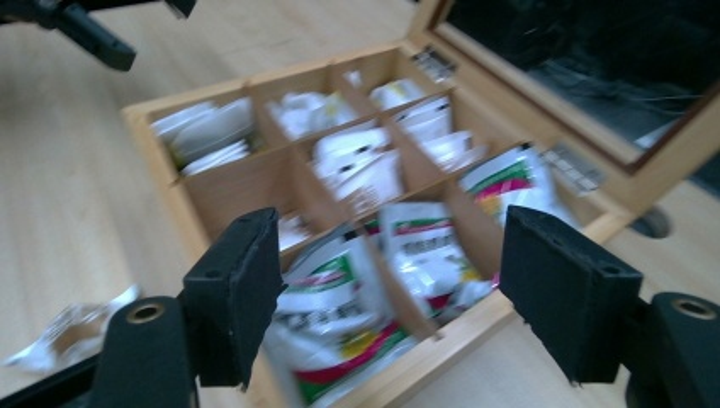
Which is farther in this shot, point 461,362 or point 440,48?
point 440,48

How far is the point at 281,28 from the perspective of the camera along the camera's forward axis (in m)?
0.467

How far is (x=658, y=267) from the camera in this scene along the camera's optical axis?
0.288 meters

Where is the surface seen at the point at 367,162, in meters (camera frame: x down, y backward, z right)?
(-0.027, -0.241, 0.005)

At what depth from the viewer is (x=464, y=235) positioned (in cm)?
22.7

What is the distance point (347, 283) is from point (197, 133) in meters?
0.145

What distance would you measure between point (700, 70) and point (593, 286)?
88.96 inches

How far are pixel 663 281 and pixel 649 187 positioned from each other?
4.58 inches

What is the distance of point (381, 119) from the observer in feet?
0.840

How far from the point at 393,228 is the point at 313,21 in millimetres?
396

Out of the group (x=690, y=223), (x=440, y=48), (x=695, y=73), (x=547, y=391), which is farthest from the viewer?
(x=695, y=73)

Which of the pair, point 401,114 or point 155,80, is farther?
point 155,80

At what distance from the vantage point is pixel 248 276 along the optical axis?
74 millimetres

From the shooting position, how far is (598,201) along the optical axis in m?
0.223

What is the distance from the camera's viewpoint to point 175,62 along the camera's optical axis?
40.0 cm

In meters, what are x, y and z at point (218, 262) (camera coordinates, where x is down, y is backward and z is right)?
(0.011, -0.072, -0.027)

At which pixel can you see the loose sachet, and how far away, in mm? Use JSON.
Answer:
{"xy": [68, 332], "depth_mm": 196}

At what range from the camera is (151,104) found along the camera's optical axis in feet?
0.779
